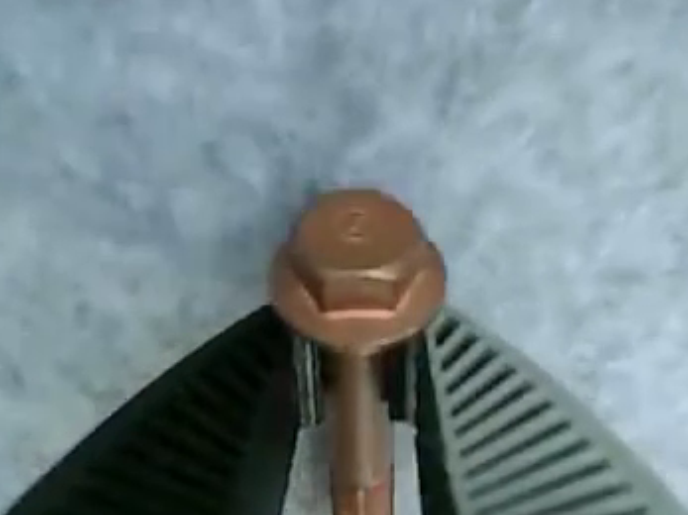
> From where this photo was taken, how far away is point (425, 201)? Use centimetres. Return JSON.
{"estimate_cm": 11}
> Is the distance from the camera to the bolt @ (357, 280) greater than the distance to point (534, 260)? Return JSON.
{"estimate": false}
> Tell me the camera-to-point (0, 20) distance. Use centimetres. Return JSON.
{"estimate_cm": 10}
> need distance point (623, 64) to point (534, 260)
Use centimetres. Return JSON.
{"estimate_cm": 3}
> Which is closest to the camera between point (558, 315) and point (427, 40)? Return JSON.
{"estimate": "point (427, 40)"}
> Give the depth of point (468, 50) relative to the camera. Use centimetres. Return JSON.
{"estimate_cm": 10}
